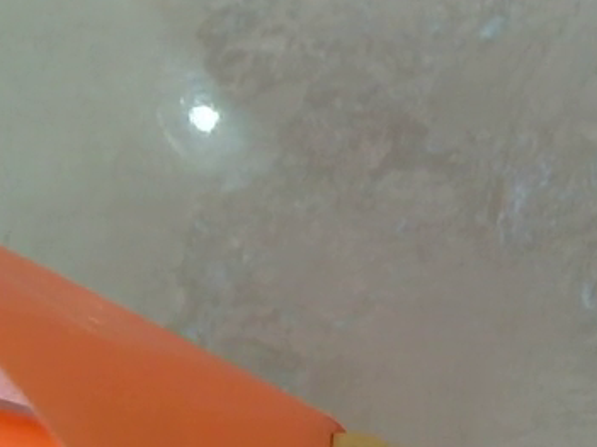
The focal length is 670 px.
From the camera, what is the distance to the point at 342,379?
0.936 feet

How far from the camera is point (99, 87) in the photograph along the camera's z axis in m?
0.427

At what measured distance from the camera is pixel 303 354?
0.297 m

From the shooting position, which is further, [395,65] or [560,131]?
[395,65]

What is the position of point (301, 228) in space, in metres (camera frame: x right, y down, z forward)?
(0.002, 0.002, 0.326)

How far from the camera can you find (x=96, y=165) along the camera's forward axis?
15.66 inches

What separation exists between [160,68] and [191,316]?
168 mm

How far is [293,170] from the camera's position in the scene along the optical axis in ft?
1.128

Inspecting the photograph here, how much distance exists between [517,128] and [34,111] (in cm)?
30.4

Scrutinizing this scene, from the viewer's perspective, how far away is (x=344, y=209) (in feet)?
1.058

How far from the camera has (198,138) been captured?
0.377 m

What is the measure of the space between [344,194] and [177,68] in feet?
0.489

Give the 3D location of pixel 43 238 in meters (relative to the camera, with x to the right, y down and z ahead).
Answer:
(-0.145, 0.009, 0.386)

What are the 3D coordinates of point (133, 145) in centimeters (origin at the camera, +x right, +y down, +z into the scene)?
(-9.5, -4.5, 39.4)

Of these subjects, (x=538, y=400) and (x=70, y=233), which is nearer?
(x=538, y=400)

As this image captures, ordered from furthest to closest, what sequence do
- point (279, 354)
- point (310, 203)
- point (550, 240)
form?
point (310, 203), point (279, 354), point (550, 240)

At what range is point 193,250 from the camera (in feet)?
1.130

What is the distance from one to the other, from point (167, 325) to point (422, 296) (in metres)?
0.126

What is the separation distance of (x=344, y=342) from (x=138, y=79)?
0.731ft

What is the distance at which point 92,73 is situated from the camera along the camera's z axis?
436mm

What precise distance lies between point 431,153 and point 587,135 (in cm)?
7.1

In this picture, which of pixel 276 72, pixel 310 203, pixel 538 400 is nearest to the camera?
pixel 538 400

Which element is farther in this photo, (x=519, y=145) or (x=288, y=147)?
(x=288, y=147)
